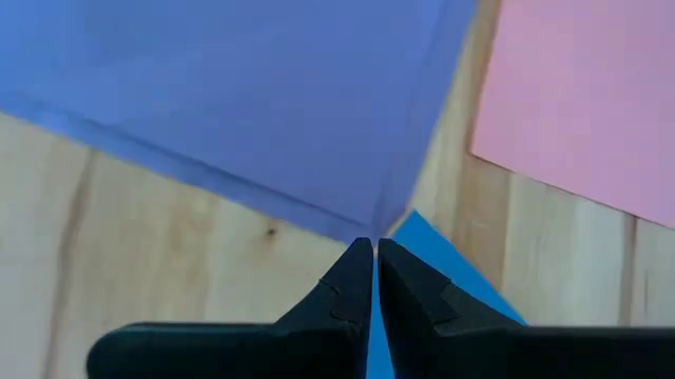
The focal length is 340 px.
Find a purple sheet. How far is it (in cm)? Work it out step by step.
Pixel: (264, 98)
Edge pixels: (33, 120), (435, 120)
Span in pixels = 435 − 33 = 402 px
Actual span ≈ 15.2 cm
Distance from the camera = focal length × actual span / span in pixels = 340 × 15.2 / 402 = 12.9 cm
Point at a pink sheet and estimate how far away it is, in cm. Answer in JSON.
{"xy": [575, 126], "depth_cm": 18.0}
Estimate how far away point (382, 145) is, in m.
0.15
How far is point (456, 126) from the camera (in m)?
0.16
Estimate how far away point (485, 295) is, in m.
0.16
